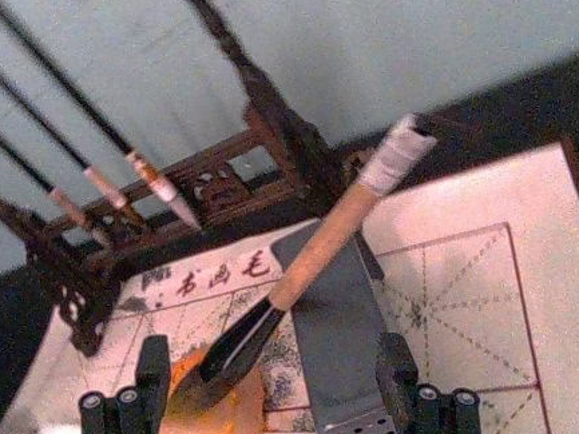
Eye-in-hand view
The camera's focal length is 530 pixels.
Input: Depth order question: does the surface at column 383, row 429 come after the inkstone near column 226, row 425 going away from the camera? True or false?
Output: False.
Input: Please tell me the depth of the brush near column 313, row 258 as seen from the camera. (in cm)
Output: ~24.1 cm.
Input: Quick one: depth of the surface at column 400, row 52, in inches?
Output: ~16.0 in.
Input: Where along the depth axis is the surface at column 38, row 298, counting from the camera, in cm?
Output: ~60.6 cm.
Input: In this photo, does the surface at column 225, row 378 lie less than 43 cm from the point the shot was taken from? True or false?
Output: True.
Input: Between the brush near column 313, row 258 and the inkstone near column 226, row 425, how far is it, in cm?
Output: ~12.4 cm.
